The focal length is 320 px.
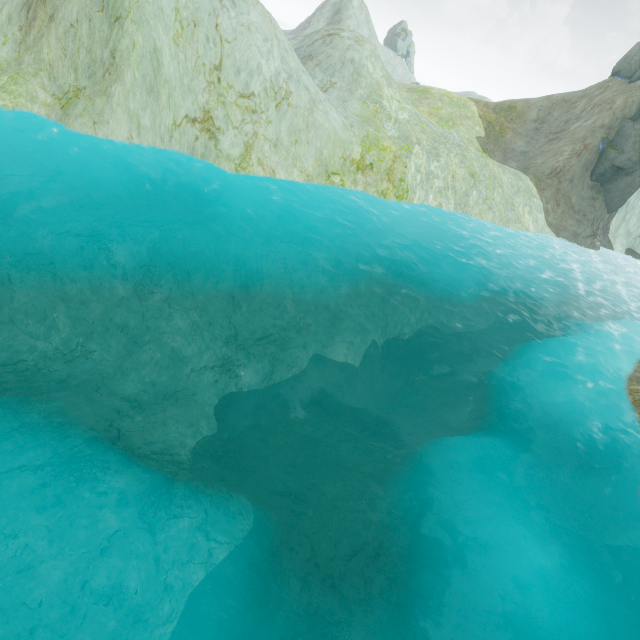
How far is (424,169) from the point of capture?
1010 inches

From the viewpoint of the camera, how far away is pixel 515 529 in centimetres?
952

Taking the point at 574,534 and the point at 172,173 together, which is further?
the point at 172,173

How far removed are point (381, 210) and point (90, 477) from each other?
73.0ft

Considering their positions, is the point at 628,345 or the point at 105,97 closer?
the point at 105,97

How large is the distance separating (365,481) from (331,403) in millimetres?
5465

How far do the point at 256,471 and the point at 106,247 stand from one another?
1243 centimetres

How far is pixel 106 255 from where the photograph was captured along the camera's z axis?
49.4 ft

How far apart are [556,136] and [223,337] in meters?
43.5

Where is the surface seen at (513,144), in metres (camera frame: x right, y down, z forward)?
(22.69, -20.58, 37.53)

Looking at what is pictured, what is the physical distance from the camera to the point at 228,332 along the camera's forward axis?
1759 centimetres

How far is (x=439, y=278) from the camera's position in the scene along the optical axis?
24.3 meters

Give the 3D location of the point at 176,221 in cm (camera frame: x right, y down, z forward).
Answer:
(-773, -530, 1723)

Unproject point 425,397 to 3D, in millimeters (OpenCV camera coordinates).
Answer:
(7124, 5234, 21609)

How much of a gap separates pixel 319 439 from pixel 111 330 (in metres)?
11.2

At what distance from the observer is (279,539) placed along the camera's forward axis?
10.1 metres

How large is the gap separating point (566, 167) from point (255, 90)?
33189mm

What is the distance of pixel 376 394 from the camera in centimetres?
2197

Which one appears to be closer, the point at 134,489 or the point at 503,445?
the point at 134,489

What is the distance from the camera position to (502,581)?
8.73 metres

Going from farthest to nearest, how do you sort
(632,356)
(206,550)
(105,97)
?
(632,356) → (105,97) → (206,550)

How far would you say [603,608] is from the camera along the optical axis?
8.34 metres

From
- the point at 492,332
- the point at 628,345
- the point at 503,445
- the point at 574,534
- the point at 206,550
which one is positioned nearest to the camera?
the point at 206,550
